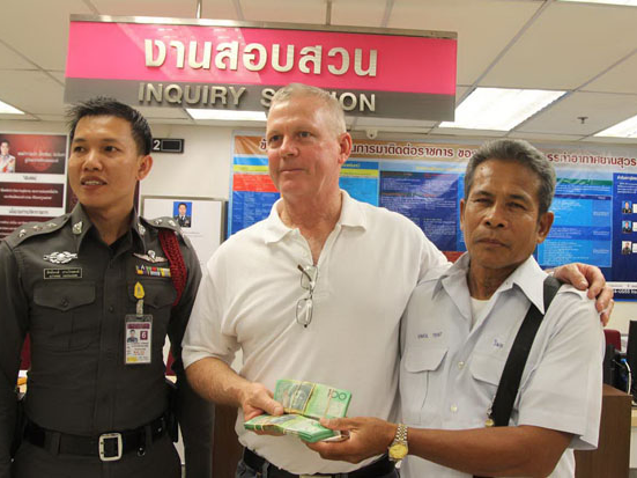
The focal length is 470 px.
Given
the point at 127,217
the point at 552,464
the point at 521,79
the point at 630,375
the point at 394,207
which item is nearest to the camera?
the point at 552,464

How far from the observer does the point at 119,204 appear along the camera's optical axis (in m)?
1.61

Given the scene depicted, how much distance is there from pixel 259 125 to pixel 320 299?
436cm

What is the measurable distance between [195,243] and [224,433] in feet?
10.7

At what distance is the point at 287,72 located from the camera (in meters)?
2.56

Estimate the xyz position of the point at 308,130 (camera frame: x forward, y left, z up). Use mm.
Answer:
(1522, 34, 348)

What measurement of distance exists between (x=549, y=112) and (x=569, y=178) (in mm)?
1359

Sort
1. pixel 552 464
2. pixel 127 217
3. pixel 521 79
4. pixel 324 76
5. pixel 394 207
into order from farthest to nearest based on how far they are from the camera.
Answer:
1. pixel 394 207
2. pixel 521 79
3. pixel 324 76
4. pixel 127 217
5. pixel 552 464

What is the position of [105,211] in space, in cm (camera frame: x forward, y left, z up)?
(159, 72, 9)

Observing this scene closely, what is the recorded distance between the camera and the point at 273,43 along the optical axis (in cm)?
256

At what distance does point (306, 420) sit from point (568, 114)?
467 centimetres

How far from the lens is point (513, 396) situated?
1.20m

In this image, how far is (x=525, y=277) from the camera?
1.28 meters

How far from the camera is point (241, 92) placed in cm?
253

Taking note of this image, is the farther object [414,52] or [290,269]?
[414,52]

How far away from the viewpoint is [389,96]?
2.58 m

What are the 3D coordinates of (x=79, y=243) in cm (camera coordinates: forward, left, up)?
(156, 80, -2)

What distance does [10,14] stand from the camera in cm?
313

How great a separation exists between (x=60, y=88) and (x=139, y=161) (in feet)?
11.5

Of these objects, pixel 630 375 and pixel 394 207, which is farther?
pixel 394 207

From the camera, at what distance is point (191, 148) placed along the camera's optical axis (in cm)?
558

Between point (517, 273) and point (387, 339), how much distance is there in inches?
16.5

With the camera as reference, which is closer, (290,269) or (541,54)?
(290,269)
